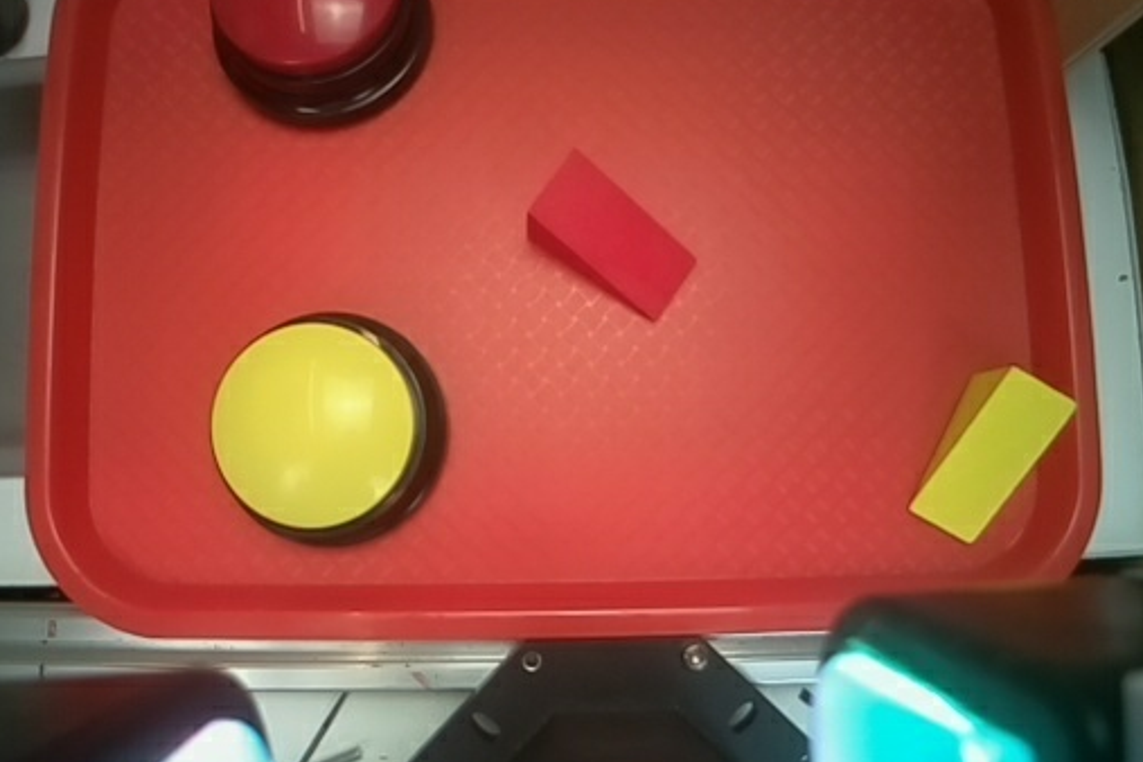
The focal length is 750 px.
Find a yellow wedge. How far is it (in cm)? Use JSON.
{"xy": [993, 454], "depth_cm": 27.1}
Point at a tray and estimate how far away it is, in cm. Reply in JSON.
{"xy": [862, 32], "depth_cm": 29.4}
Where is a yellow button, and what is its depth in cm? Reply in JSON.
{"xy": [319, 424], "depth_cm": 25.1}
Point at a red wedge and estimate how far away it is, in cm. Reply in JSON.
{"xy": [614, 231], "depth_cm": 27.1}
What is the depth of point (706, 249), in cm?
28.7
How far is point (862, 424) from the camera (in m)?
0.286
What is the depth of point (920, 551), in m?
0.283
